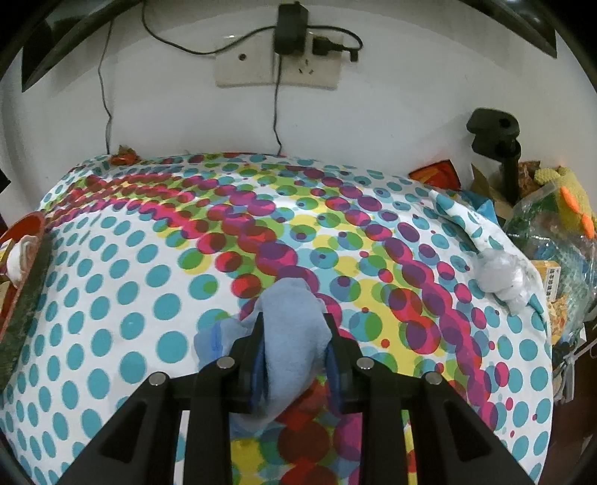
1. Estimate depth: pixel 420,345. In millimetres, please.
I'd say 140 mm.
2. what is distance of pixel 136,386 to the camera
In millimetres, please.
Close to 108 mm.
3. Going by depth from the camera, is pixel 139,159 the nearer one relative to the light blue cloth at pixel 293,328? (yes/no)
No.
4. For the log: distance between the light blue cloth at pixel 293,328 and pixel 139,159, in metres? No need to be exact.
Approximately 0.45 m.
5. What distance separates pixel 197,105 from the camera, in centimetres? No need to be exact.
About 27 cm.
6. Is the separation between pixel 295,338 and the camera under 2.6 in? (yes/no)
No.
